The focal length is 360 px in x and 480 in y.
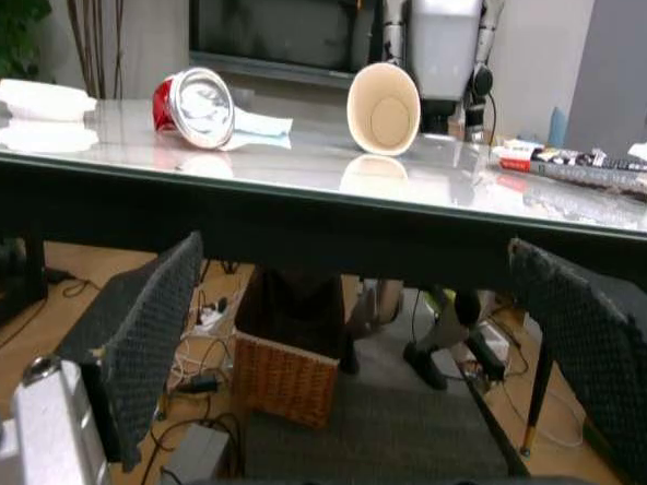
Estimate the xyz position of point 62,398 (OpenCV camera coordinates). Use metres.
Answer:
(-0.047, 0.021, 0.062)

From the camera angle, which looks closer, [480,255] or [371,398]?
[480,255]

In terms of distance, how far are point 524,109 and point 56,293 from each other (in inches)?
117.64

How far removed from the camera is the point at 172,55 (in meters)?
2.399

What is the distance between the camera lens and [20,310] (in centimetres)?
149.9

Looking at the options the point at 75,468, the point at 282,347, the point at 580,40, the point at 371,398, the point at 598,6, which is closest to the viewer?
the point at 75,468

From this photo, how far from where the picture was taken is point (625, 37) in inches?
58.03

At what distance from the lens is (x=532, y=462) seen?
1.211 meters

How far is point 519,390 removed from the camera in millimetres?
1572

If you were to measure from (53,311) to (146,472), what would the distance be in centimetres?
93.7

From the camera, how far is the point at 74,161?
8.95 inches

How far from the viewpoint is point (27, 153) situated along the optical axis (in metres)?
0.228

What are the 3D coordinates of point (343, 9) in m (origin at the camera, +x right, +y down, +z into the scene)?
(0.134, -1.140, 2.283)

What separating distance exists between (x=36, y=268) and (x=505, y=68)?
113.80 inches

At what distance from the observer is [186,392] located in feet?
4.142

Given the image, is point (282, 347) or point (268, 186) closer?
point (268, 186)

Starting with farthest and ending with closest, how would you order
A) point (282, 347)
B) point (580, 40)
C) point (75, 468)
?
point (580, 40)
point (282, 347)
point (75, 468)

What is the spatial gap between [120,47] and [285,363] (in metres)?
2.260

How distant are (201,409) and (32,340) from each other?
0.770 meters

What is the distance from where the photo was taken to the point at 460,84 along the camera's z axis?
104.9 cm

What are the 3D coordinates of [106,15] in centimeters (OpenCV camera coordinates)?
(-142.6, -111.9, 227.0)

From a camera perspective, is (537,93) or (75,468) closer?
(75,468)

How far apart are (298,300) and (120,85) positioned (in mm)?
1913
